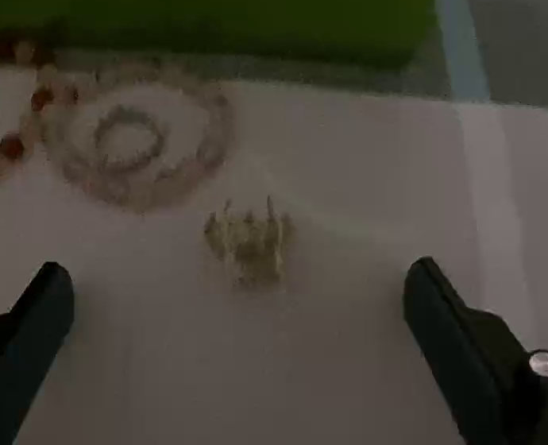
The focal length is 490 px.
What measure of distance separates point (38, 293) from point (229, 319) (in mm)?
47

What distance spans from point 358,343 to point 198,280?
44mm

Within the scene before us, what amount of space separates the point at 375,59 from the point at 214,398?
0.116 metres

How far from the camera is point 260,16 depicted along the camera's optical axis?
5.48 inches

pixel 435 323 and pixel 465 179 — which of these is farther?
pixel 465 179

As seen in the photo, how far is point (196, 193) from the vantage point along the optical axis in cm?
13.5

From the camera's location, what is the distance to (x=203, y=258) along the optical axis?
0.417 feet

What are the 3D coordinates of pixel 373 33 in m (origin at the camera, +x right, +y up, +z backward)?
(0.032, 0.058, -0.144)

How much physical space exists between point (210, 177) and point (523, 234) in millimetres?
95

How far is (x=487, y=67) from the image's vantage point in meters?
0.162

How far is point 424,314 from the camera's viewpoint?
0.107m

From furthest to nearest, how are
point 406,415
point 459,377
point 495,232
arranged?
1. point 495,232
2. point 406,415
3. point 459,377

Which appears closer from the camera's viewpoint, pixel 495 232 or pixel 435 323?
pixel 435 323

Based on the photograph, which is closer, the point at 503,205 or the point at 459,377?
the point at 459,377

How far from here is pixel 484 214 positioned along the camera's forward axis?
13.7 centimetres

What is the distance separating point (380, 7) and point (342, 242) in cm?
7.0

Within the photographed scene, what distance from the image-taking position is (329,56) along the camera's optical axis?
0.508ft

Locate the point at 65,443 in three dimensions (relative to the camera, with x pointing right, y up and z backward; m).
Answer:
(-0.049, -0.056, -0.104)

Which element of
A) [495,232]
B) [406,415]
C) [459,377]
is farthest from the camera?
[495,232]

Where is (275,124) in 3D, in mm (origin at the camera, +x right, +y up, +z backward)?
(1, 30, -146)

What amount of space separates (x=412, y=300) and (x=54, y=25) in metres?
0.141

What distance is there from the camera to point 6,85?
5.78 inches

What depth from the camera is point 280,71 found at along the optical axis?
0.508 ft
